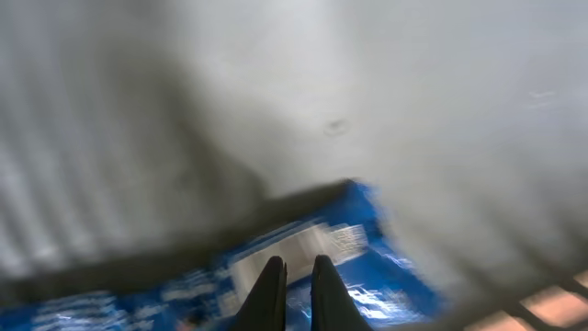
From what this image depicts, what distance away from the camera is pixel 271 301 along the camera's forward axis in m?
0.068

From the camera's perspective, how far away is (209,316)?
12.3 cm

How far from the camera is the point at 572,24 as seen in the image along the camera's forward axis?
0.153 meters

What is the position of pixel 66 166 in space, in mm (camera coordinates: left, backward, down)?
(88, -113, 0)

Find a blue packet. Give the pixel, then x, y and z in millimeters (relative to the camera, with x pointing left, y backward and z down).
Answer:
(368, 275), at (-31, -128, 47)

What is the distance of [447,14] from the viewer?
13.7cm

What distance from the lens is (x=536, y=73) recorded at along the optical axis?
154mm

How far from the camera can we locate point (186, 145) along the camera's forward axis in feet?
0.399

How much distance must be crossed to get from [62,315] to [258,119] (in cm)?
11.2

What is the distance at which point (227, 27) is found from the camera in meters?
0.117

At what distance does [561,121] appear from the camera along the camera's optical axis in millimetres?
163

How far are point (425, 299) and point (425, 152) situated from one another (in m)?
0.069

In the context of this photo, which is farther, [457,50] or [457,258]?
[457,258]

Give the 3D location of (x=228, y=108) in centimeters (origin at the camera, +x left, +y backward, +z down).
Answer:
(2.8, -12.3, -2.4)

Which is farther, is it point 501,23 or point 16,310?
point 501,23

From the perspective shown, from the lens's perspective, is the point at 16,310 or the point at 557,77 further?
the point at 557,77

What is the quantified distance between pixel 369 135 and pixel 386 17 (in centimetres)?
5.2

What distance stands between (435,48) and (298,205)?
9.8 cm
